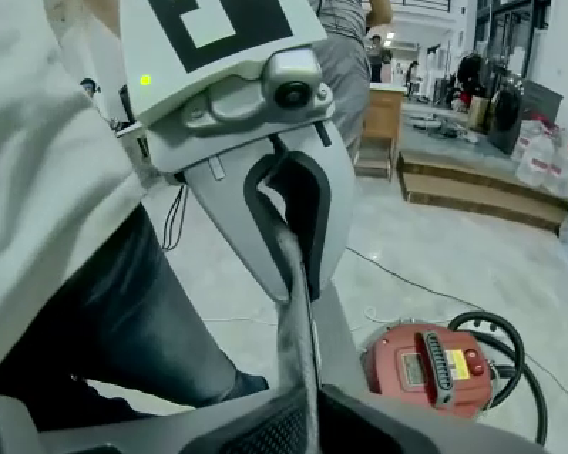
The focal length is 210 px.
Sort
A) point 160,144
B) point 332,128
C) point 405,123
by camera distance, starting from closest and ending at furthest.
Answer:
point 160,144 → point 332,128 → point 405,123

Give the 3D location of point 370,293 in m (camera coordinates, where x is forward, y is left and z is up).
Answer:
(0.919, -0.411, -0.308)

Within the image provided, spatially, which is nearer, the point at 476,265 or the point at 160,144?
the point at 160,144

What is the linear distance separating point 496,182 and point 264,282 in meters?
2.254

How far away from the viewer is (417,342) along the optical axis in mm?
318

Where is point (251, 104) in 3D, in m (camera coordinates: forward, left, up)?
(0.109, 0.018, 0.063)

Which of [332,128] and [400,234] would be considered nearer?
[332,128]

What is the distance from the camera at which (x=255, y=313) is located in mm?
945

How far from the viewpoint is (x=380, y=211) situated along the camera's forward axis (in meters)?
1.455

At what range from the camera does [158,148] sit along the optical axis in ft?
0.347

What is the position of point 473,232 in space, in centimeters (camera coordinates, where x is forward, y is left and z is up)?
(114.0, -127.1, 3.1)

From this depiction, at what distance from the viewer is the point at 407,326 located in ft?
1.174

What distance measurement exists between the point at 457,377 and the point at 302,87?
47.5 cm

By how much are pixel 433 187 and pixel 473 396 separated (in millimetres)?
1640

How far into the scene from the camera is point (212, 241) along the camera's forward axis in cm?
146.6

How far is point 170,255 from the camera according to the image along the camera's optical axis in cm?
143.1

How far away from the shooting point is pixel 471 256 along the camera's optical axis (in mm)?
978

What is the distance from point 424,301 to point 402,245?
0.401 m

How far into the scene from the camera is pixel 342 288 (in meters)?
0.977

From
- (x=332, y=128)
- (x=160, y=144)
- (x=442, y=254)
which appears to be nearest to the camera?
(x=160, y=144)

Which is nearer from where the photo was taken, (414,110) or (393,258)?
(393,258)

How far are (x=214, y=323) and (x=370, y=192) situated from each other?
58.05 inches

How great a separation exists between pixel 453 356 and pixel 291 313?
40.4 cm
